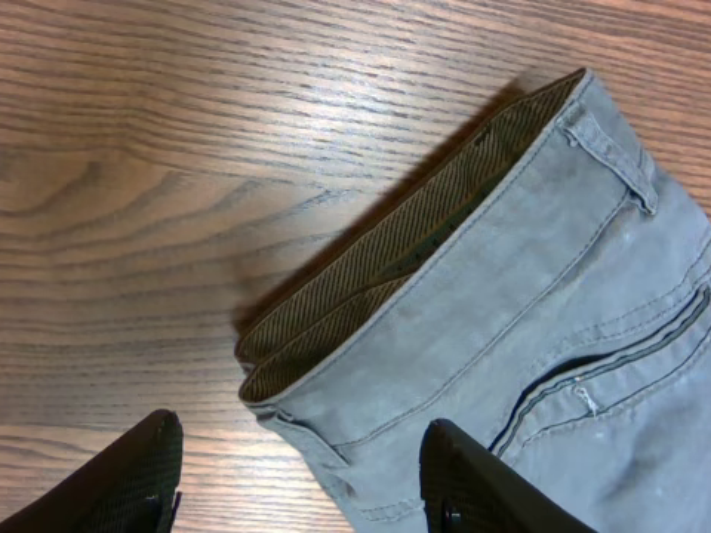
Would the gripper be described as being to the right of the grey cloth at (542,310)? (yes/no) No.
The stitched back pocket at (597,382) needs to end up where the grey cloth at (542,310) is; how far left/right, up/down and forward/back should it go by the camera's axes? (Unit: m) 0.045 m left; 0.040 m up; 0.035 m back.
